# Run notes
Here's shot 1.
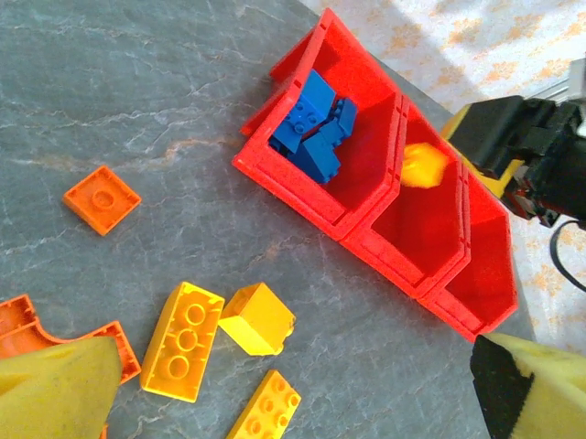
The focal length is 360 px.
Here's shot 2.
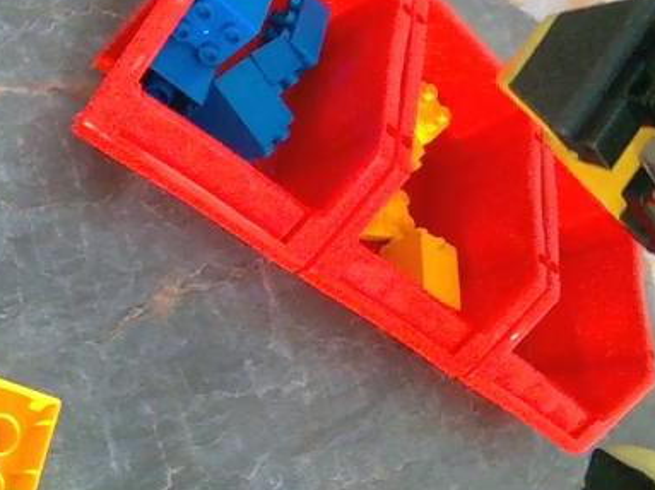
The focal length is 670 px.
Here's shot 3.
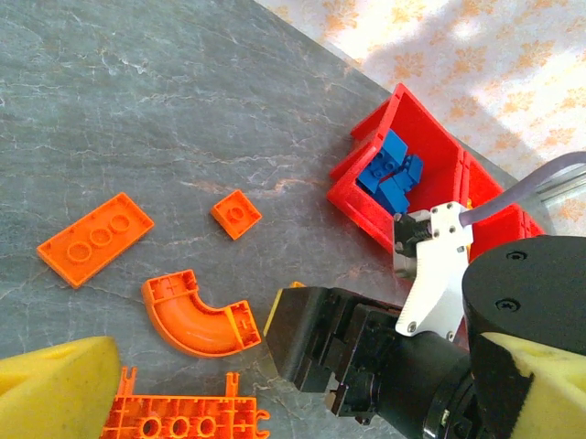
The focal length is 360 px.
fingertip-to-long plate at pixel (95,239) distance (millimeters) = 186
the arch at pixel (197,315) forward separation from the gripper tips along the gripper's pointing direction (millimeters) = 122
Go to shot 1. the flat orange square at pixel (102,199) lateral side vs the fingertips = left
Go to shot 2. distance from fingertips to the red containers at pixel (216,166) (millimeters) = 197
